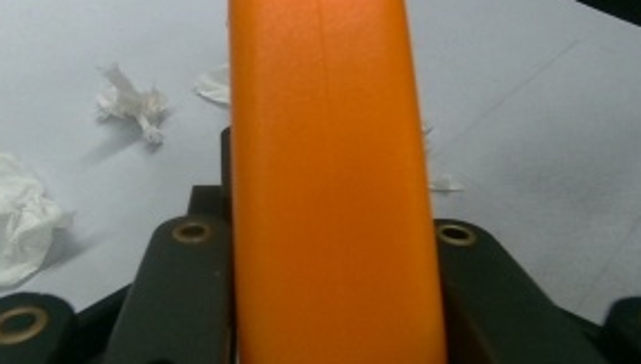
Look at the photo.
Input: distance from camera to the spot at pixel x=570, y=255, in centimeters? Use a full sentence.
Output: From the viewpoint of this photo, the spot at pixel x=570, y=255 is 23.4 cm away.
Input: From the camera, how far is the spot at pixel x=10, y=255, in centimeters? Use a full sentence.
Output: The range from the camera to the spot at pixel x=10, y=255 is 17.5 cm.
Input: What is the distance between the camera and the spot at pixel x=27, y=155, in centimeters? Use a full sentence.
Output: The spot at pixel x=27, y=155 is at a depth of 21.9 cm.
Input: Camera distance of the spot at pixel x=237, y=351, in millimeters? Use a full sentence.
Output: The distance between the lens and the spot at pixel x=237, y=351 is 67 mm.
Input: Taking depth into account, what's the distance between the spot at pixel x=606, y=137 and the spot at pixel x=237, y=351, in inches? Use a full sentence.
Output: The direct distance between the spot at pixel x=606, y=137 and the spot at pixel x=237, y=351 works out to 11.6 in.
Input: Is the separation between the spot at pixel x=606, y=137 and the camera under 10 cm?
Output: No
